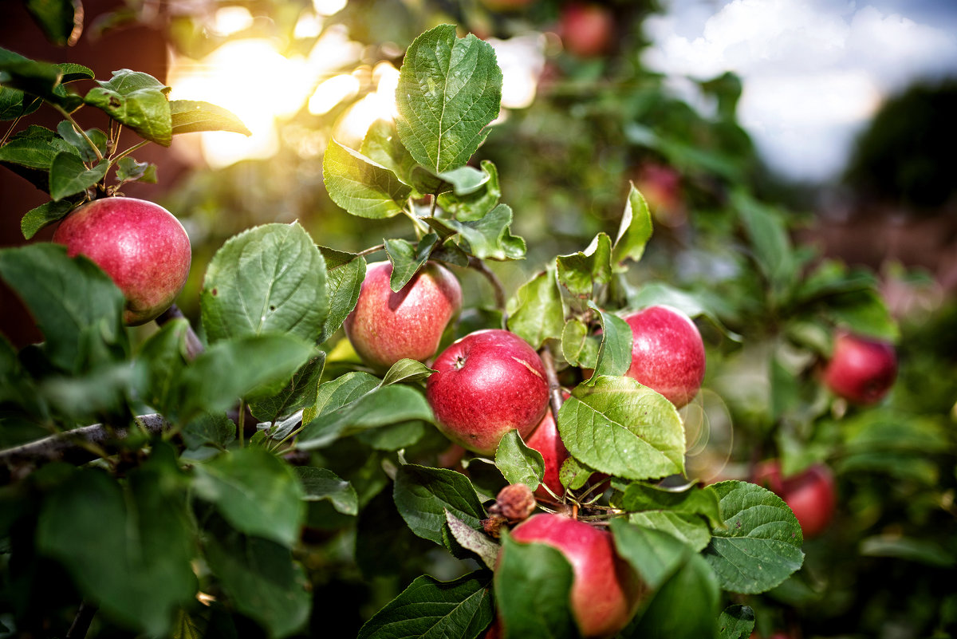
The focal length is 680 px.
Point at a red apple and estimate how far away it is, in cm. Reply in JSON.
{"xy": [131, 250], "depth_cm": 34.2}
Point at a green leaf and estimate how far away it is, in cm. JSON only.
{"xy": [446, 97], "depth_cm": 38.3}
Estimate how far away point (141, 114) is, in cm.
34.9
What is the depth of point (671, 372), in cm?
40.3
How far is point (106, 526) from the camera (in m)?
0.24
